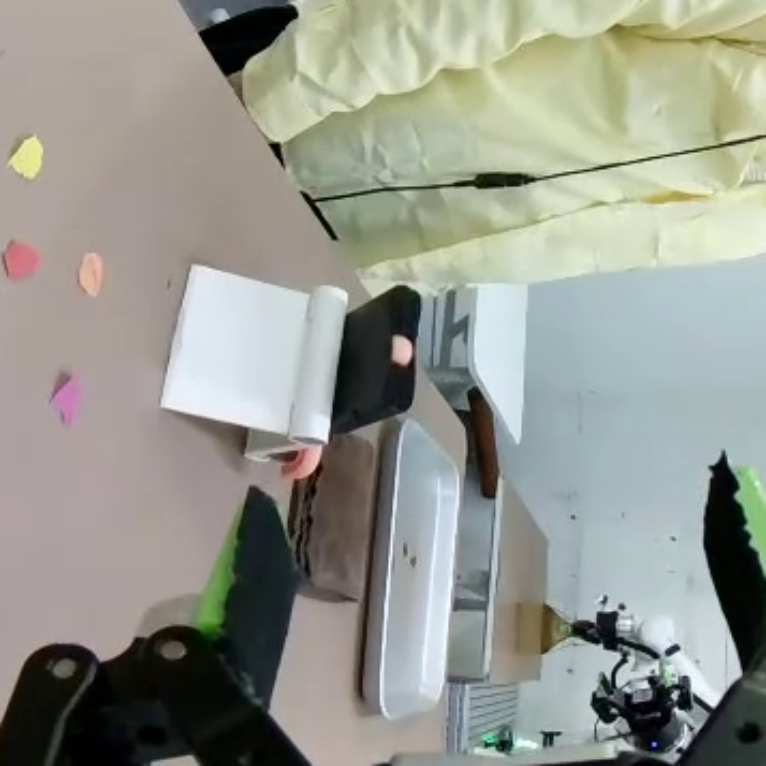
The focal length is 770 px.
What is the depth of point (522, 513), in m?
2.680
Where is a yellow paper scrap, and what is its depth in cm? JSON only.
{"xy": [28, 157], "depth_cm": 34.3}
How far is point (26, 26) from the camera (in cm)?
33.3
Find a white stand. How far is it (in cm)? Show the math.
Location: (256, 346)
Endpoints: (172, 354), (335, 379)
Size in the image = √((335 - 172)² + (379 - 354)²) = 165 px
Physical size ≈ 11.0 cm
Depth = focal length × physical size / size in the image = 770 × 11.0 / 165 = 51.3 cm
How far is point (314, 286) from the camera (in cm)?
70.7
